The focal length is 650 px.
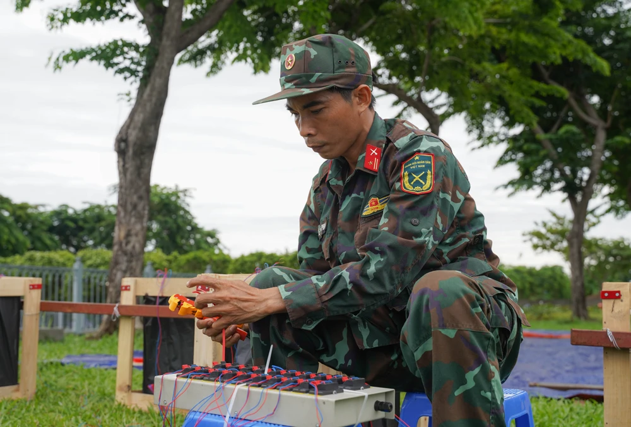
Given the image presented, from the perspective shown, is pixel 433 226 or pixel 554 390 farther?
pixel 554 390

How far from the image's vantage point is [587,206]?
58.0ft

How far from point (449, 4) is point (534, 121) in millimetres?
5601

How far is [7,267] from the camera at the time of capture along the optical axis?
11477mm

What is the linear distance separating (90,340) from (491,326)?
903 cm

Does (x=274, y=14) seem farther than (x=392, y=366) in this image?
Yes

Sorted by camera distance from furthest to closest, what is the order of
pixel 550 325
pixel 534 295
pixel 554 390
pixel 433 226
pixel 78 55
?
pixel 534 295 → pixel 550 325 → pixel 78 55 → pixel 554 390 → pixel 433 226

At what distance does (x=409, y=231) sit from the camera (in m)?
1.96

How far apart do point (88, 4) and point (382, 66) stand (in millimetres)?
6728

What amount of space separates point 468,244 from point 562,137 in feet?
55.1

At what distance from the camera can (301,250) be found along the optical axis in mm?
2566

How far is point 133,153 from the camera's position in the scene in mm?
9805

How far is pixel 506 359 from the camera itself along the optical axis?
80.9 inches

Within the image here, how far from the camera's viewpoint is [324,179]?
2559 mm

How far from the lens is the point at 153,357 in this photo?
13.4 feet

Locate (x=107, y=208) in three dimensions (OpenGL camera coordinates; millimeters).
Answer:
(-8354, 216, -26172)

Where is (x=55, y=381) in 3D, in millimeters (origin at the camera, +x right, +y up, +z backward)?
(-2118, -1366, -5312)

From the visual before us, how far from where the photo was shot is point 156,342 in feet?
13.4

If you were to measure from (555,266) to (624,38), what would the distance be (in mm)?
10228

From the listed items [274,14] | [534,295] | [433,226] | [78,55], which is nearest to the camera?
[433,226]

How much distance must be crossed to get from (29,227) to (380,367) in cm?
2189

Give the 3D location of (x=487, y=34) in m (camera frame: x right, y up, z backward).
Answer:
(3.92, 4.08, -14.86)

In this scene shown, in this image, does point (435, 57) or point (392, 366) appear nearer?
point (392, 366)
